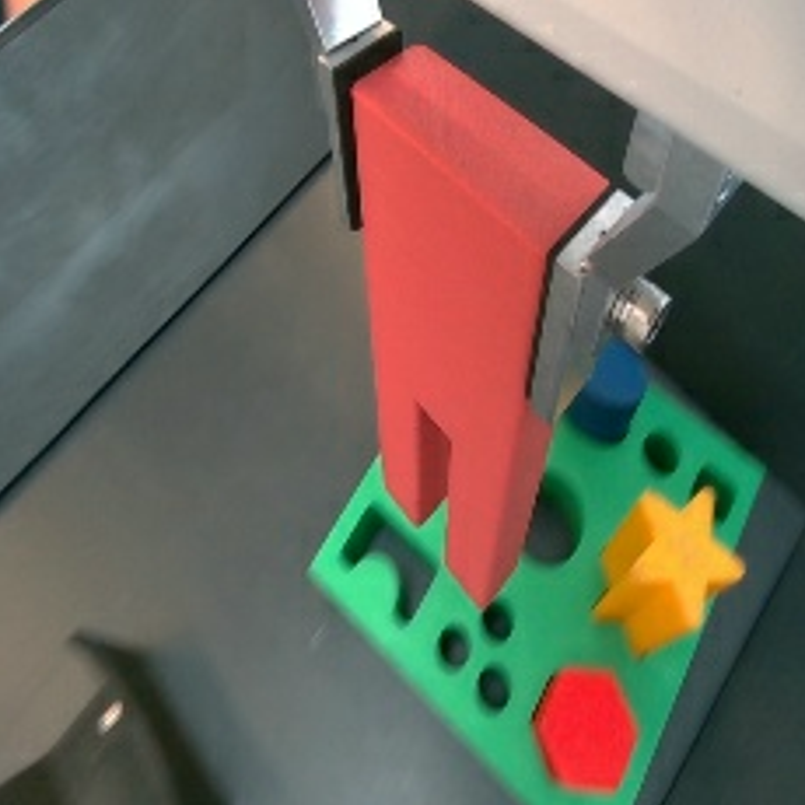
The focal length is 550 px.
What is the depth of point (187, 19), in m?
0.498
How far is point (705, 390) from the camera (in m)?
0.439
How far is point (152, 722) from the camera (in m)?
0.361
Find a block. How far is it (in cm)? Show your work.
Location: (586, 729)
Edge pixels: (537, 729), (635, 729)
Apparent size = 635 - 537 = 98 px
Physical size ≈ 5.2 cm
Distance from the camera = focal length · physical size / apparent size = 550 · 5.2 / 98 = 29.2 cm
